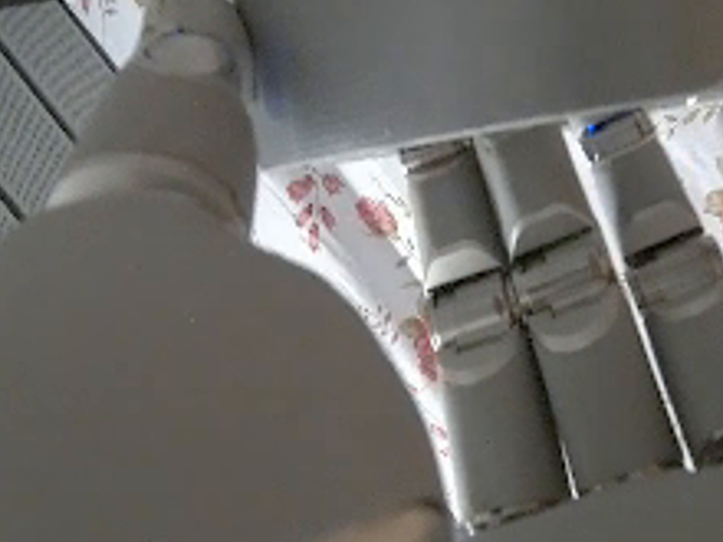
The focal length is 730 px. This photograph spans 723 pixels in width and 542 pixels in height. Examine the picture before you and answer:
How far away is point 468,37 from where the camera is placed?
0.082 m

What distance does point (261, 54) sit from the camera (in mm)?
103

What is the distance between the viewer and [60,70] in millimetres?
1613

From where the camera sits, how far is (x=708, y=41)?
0.076 meters

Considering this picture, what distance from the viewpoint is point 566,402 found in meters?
0.097

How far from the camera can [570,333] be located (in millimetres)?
101

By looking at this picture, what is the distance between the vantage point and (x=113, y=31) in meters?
0.727

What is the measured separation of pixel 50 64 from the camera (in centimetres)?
160.7

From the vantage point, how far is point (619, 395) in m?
0.094
